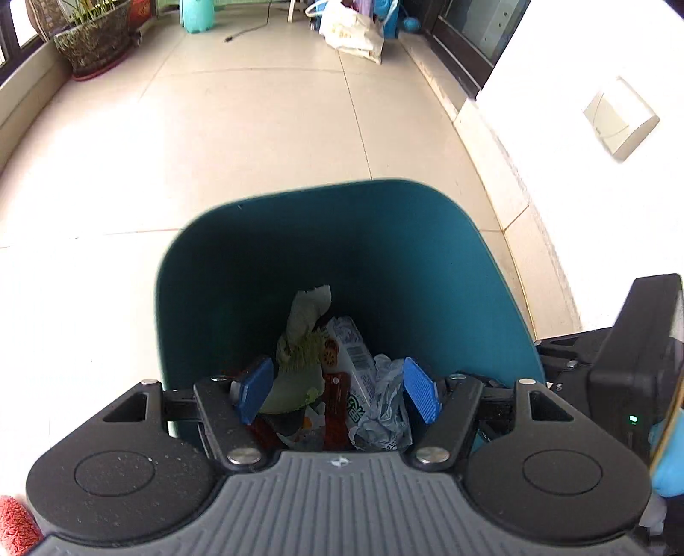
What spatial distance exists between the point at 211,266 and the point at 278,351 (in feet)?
0.687

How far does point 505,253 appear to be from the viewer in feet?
1.953

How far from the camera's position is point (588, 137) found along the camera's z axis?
37.5cm

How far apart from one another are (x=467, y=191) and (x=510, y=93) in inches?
10.29

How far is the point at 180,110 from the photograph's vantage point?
2.060 feet

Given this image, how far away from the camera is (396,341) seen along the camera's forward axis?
1.234 feet

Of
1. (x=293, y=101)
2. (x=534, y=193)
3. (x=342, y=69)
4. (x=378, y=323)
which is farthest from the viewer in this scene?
(x=342, y=69)

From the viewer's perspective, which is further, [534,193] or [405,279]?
[534,193]

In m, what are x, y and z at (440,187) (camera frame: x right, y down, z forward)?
(0.212, -0.205, 0.643)

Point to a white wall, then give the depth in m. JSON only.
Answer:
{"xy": [576, 128], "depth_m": 0.397}

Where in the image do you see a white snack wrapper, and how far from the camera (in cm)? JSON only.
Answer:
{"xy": [351, 355], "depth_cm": 37.6}

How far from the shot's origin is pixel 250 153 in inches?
23.27

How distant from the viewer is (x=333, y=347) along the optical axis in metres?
0.382

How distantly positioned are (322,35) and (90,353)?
1.203 meters

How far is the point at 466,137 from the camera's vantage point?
720 millimetres

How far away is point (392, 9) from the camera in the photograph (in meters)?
0.798

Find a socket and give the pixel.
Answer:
(619, 117)

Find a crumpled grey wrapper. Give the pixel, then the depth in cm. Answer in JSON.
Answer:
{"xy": [384, 397], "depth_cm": 33.3}

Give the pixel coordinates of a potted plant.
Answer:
[92,38]

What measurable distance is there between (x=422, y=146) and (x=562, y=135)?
34.0 centimetres

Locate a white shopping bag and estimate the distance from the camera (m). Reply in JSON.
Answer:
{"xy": [351, 34], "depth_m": 0.797}

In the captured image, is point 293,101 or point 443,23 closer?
point 293,101

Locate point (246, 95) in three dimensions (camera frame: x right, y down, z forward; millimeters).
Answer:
(-239, -472, 682)
